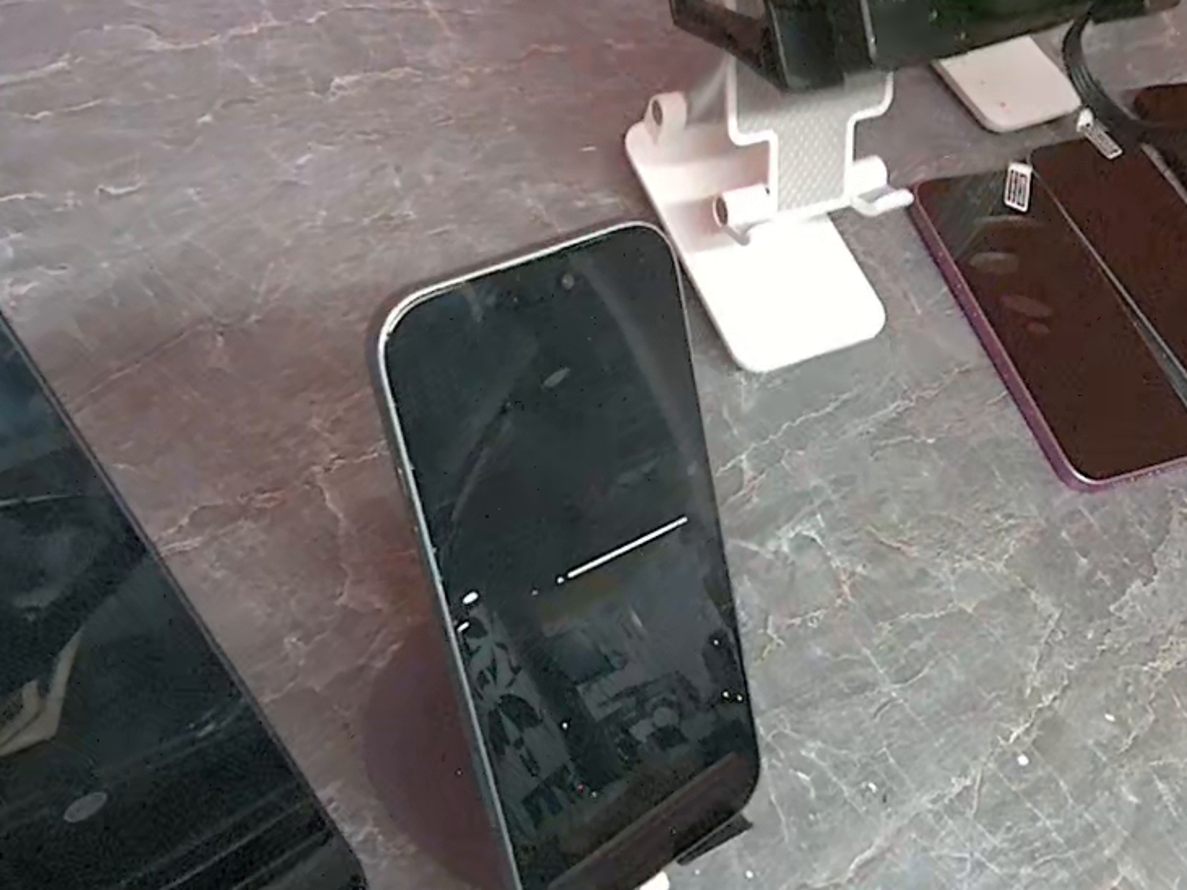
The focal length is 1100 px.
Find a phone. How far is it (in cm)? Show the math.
Pixel: (572, 580)
Endpoints: (505, 261), (672, 865)
Apparent size = sqrt((672 - 505)**2 + (865 - 261)**2) = 627 px
Physical size ~ 14.5 cm
Depth = focal length * physical size / apparent size = 1100 * 14.5 / 627 = 25.4 cm
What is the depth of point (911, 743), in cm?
34.1
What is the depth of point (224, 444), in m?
0.337
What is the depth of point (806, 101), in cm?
35.8
